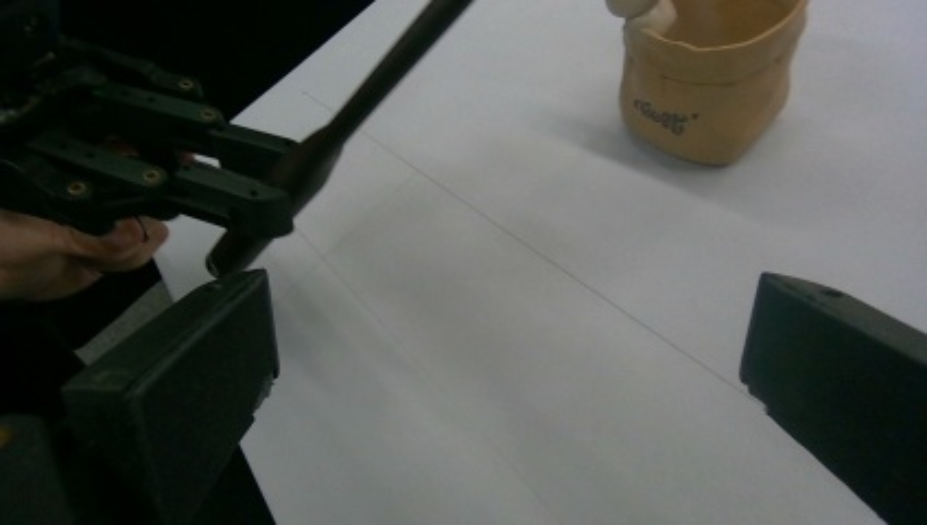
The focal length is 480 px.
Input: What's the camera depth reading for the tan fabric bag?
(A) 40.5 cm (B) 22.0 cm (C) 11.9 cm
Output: B
